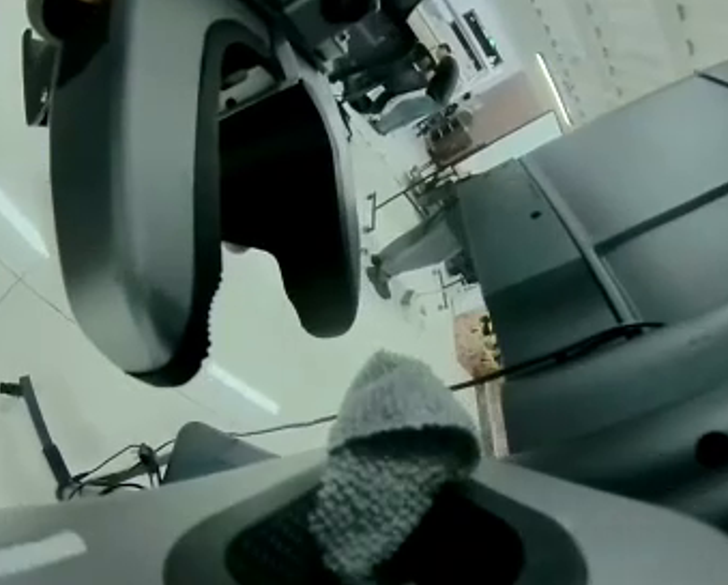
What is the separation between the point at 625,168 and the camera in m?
0.31

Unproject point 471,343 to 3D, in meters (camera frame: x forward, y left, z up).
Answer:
(3.261, -1.119, -0.534)

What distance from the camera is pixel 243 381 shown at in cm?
122.2

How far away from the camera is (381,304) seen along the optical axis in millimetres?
2424

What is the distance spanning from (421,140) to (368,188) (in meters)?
2.75

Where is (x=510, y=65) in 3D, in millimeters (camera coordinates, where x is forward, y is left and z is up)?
(4126, -2230, 3542)

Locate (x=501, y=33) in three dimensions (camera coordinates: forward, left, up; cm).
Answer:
(384.6, -202.1, 392.3)

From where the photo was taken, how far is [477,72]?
14.107 feet

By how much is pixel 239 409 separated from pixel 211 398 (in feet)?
0.41

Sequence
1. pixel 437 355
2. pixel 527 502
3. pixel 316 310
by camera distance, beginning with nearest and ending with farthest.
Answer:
1. pixel 527 502
2. pixel 316 310
3. pixel 437 355

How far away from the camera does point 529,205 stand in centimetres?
33.7

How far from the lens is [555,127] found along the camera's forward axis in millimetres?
2074

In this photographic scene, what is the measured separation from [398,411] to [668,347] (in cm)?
20.5

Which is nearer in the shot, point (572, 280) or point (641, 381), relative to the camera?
point (641, 381)

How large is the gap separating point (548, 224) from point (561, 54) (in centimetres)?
536.6

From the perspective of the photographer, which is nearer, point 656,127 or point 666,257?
point 666,257

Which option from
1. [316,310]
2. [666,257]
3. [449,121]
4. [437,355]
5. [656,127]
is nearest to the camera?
[316,310]

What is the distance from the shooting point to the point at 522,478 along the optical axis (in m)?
0.07

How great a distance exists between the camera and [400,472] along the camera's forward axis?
0.243ft

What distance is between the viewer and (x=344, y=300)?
0.13 m

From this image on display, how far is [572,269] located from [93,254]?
1.020 ft

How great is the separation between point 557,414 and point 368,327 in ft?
6.48
